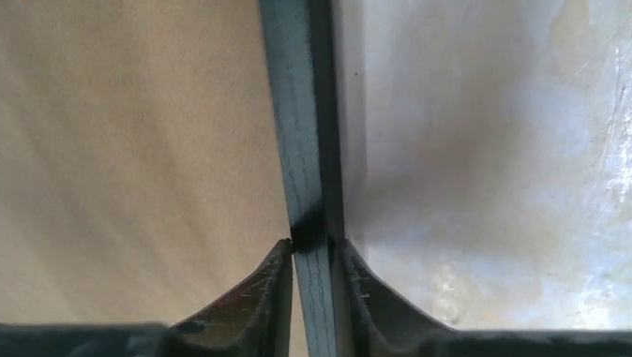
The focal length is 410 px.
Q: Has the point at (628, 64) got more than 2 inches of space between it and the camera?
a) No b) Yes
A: b
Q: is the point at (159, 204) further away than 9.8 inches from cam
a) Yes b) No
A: b
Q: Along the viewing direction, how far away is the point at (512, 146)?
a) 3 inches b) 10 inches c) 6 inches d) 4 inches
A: d
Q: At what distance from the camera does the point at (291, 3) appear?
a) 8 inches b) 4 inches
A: b
